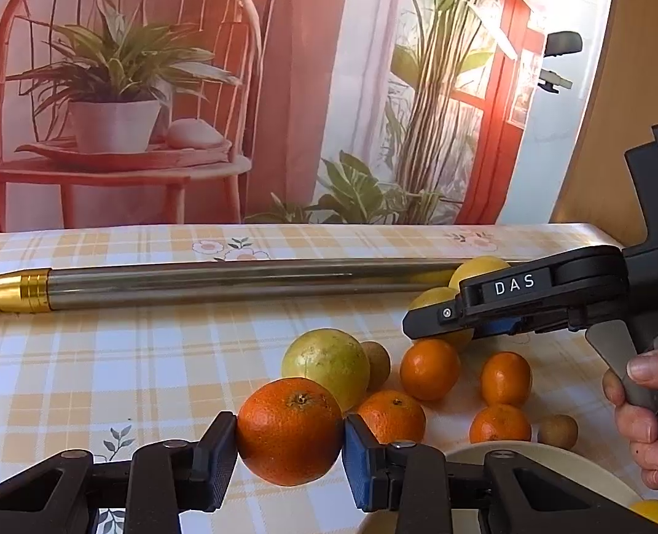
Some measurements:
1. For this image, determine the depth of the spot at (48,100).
56.1 centimetres
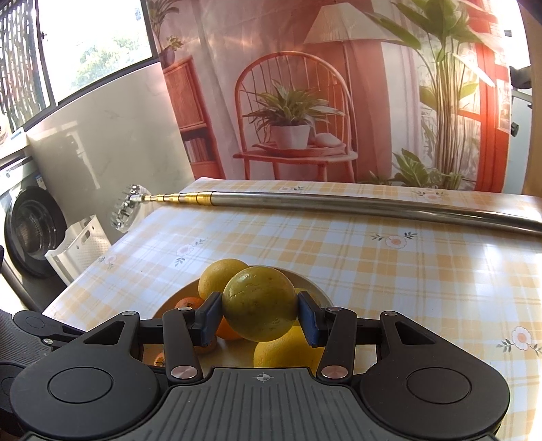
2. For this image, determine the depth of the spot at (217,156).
101.8 centimetres
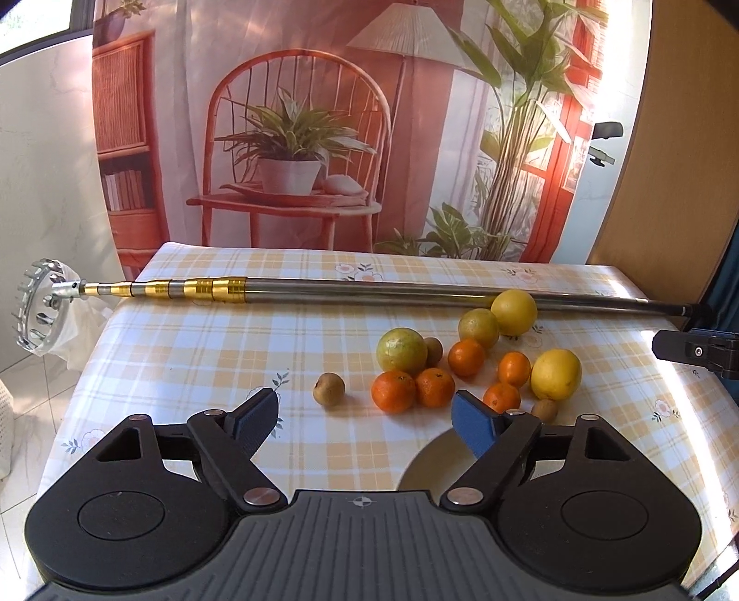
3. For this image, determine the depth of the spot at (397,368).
30.7 centimetres
